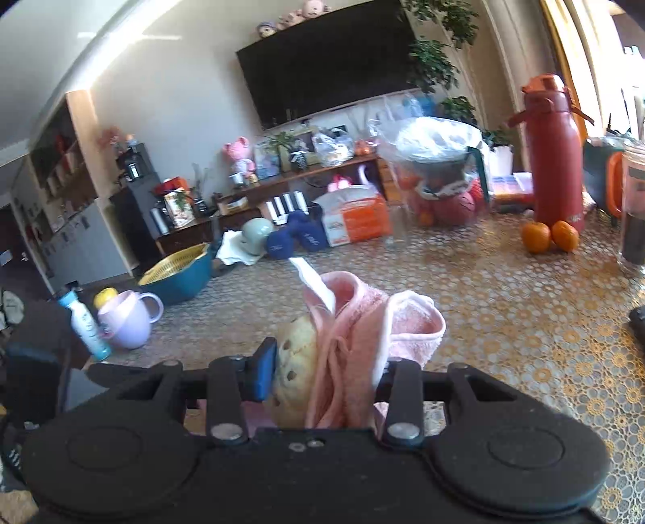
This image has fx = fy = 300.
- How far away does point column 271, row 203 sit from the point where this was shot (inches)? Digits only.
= 79.4
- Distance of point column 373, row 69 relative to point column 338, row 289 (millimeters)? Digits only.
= 1856
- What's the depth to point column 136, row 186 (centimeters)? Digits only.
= 222.3
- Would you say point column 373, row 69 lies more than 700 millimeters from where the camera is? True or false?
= true
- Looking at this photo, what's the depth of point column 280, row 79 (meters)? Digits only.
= 1.663
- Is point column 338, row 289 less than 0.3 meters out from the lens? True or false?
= true
